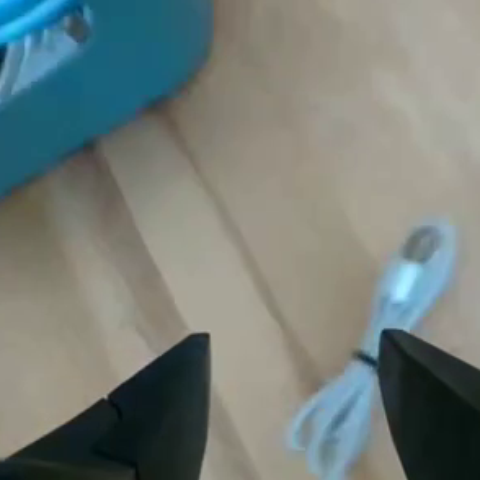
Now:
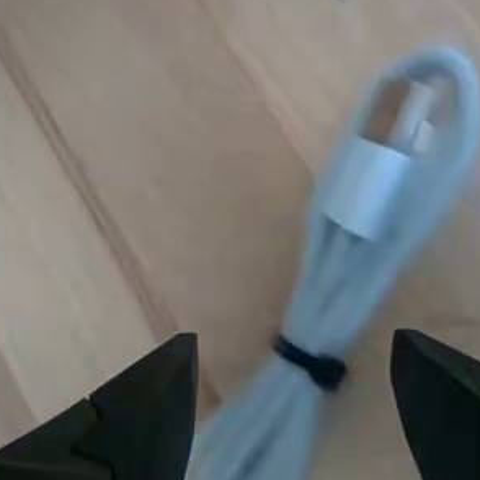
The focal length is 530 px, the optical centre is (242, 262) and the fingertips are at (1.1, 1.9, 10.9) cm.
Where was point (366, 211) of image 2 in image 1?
[401, 291]
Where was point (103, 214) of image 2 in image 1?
[260, 280]
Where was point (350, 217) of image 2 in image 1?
[393, 293]
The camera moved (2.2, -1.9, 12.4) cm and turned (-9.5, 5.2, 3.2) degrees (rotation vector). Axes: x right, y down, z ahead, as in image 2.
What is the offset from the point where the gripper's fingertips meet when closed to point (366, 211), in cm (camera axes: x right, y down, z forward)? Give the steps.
Same point in image 1: (401, 291)
Lens distortion: small, but the shift is too small to rely on once the turn is undone
Estimated depth ≈ 10.9 cm
Right of the camera = (x − centre x) × depth ÷ focal length = (366 − 242) × 10.9 ÷ 530 = 2.6 cm
Down from the camera = (y − centre y) × depth ÷ focal length = (211 − 262) × 10.9 ÷ 530 = -1.0 cm
Offset = (right, down, depth) − fingertips = (2.6, -1.0, 10.9) − (1.1, 1.9, 10.9) = (1.5, -2.9, 0.0) cm
Between the fingers? no
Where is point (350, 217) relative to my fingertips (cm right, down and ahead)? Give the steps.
Same point in image 1: (393, 293)
Lens distortion: small
Without the rotation = (393, 293) rotated by (9.5, -5.2, -3.2) degrees = (342, 198)
Shift in y = 198 − 217 = -19 px
Pixels from centre = 198 − 262 = -64 px
Depth = (focal length × move down − pixels from centre × move ahead) ÷ shift = (530 × (-1.9) − (-64) × 12.4) ÷ (-19) = (-1007 − (-793.6)) ÷ (-19) = -213.4 ÷ (-19) = 11.2 cm
Right of the camera = (x − centre x) × depth ÷ focal length = (350 − 242) × 11.2 ÷ 530 = 2.3 cm
Down from the camera = (y − centre y) × depth ÷ focal length = (217 − 262) × 11.2 ÷ 530 = -1.0 cm
Offset = (right, down, depth) − fingertips = (2.3, -1.0, 11.2) − (1.1, 1.9, 10.9) = (1.2, -2.9, 0.3) cm
Between the fingers? no
